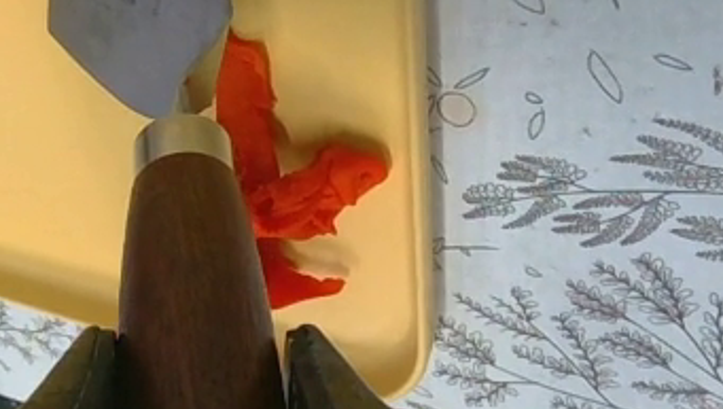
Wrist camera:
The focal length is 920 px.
**Question:** is the camera less than 50 centimeters away from the point at (x=15, y=327)
Answer yes or no.
**Answer:** yes

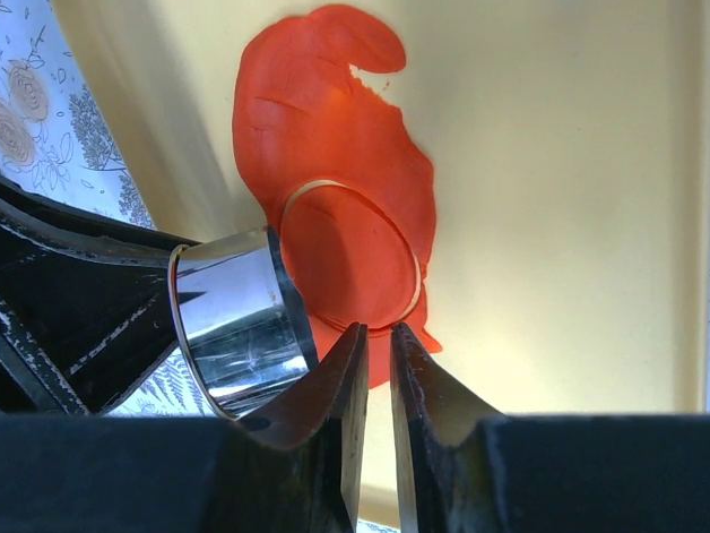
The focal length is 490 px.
**Question:** is the camera less than 10 centimeters away from the point at (x=431, y=294)
Answer yes or no.
**Answer:** no

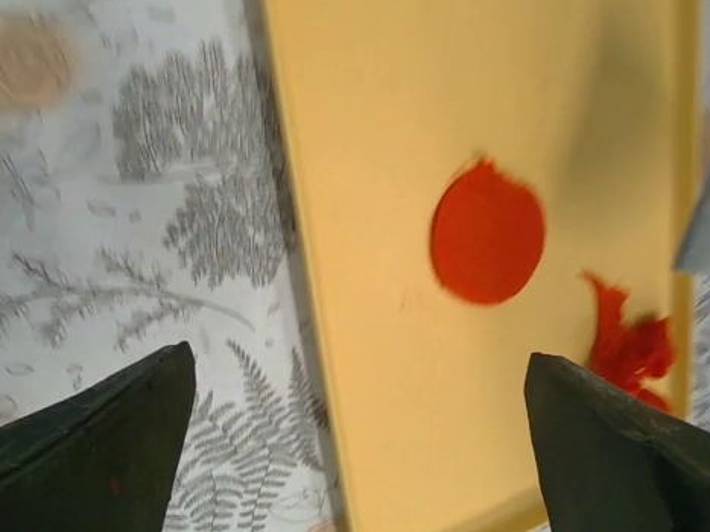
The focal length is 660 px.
**Question:** is the camera less than 50 centimeters away from the point at (x=631, y=23)
Answer yes or no.
**Answer:** yes

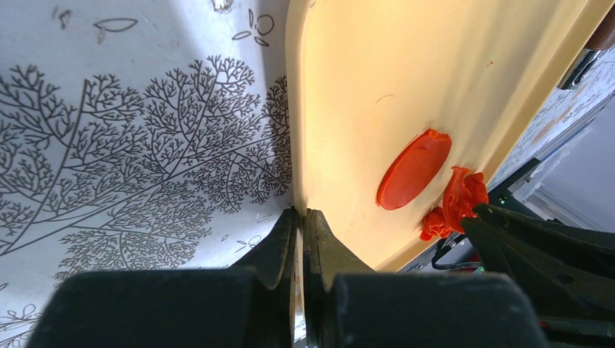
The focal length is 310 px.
**Question:** is the camera less than 5.5 centimeters away from the point at (x=294, y=119)
Answer yes or no.
**Answer:** no

